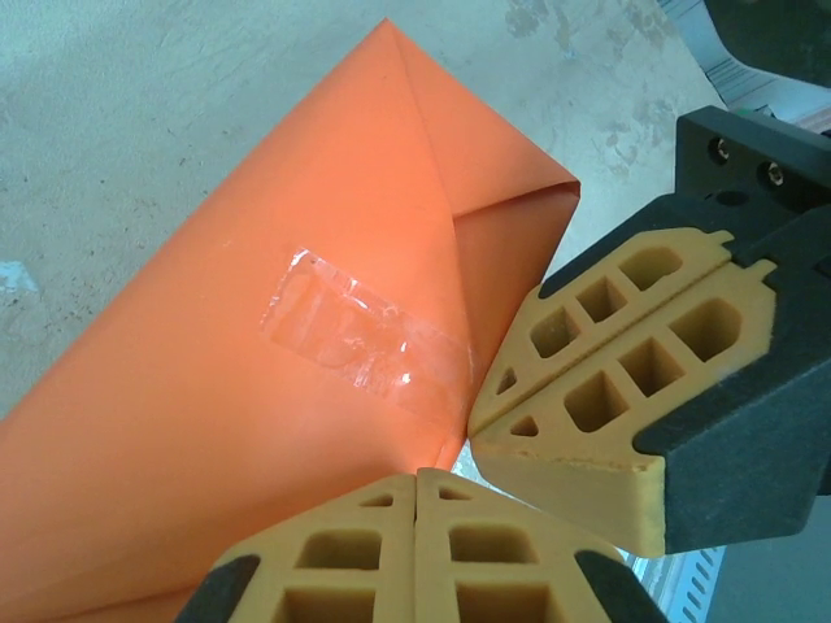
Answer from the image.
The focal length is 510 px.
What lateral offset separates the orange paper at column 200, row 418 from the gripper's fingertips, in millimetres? My estimate is 34mm to the left.
